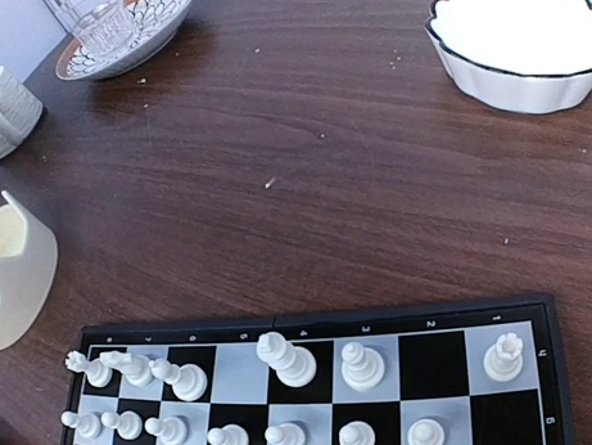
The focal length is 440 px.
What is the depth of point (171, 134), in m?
0.35
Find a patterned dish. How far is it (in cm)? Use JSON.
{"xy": [159, 5], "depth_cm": 48.4}
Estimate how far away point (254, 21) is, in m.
0.42
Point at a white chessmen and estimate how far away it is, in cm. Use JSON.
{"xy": [294, 363], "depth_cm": 19.6}
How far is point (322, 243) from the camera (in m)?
0.26
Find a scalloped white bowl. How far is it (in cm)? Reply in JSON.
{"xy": [525, 48], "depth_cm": 29.2}
